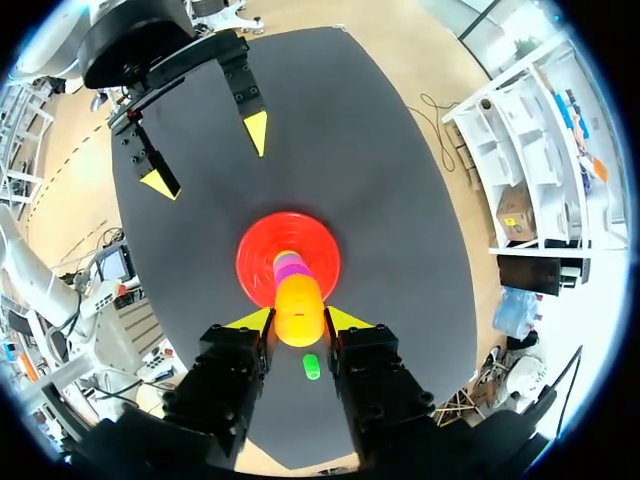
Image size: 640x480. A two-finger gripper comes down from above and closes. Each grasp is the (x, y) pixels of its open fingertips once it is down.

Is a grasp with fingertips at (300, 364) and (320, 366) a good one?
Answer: Yes

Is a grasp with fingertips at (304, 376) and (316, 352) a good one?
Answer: Yes

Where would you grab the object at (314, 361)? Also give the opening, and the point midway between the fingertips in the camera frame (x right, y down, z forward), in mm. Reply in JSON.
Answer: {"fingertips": [[298, 367], [323, 362]], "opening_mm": 45, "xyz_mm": [7, 239, 332]}

